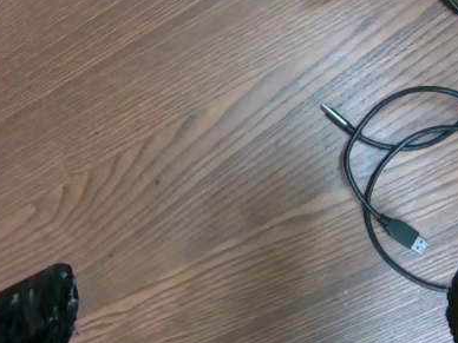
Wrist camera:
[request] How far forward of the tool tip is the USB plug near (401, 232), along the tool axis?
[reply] 18.8 cm
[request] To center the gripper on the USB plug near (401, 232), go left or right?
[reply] Right
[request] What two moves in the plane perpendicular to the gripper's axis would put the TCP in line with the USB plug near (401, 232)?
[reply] Right: 11.2 cm, down: 12.9 cm
